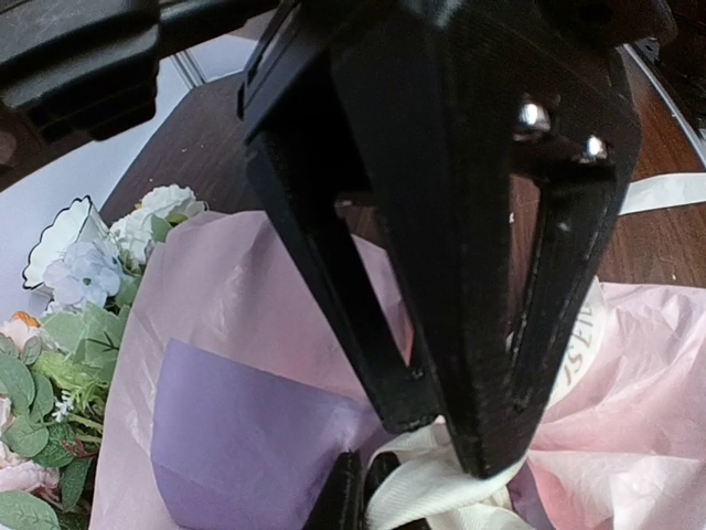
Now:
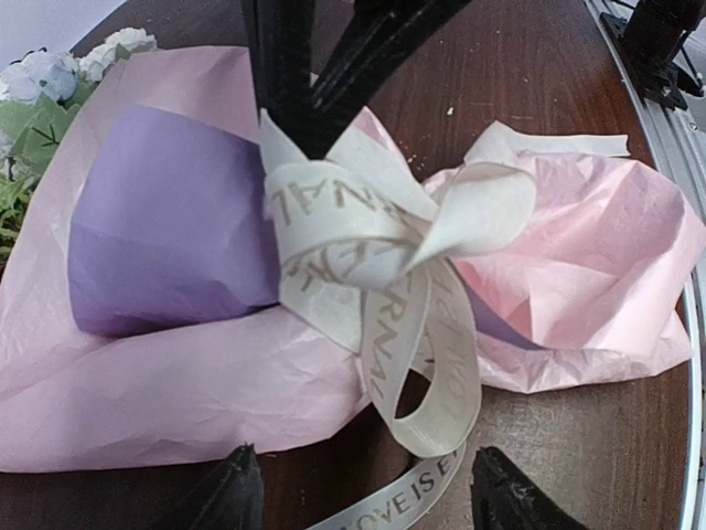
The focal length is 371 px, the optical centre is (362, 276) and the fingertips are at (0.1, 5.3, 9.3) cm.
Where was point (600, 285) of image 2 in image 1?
[689, 476]
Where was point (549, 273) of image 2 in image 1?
[635, 476]
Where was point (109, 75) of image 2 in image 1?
[150, 267]
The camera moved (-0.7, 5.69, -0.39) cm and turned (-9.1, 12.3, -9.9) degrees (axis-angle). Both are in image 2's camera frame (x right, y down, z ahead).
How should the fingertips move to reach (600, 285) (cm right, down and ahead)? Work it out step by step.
Same point in image 1: (689, 476)
Lens distortion: too large to triangulate
Estimated depth ≈ 10.0 cm
Right of the camera ≈ 7.4 cm
Down from the camera ≈ 0.3 cm
Offset = (right, down, depth) − fingertips = (7.4, 0.3, 10.0) − (0.1, 5.3, 9.3) = (7.3, -5.0, 0.7) cm
Between the fingers? no
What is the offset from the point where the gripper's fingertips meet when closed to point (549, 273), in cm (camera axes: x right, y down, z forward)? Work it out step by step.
Same point in image 1: (635, 476)
Lens distortion: too large to triangulate
Estimated depth ≈ 10.6 cm
Right of the camera ≈ 5.9 cm
Down from the camera ≈ -0.1 cm
Offset = (right, down, depth) − fingertips = (5.9, -0.1, 10.6) − (0.1, 5.3, 9.3) = (5.8, -5.4, 1.3) cm
Between the fingers? no
